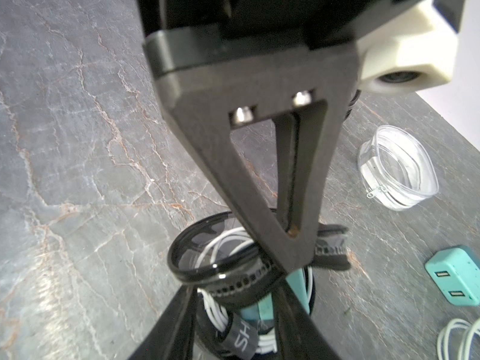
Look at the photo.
Distance from the jaw tips to the teal adapter at pixel [464, 280] along the approach axis?
7.1 cm more.
right shift needed to reach the teal adapter at pixel [464, 280]?
Yes
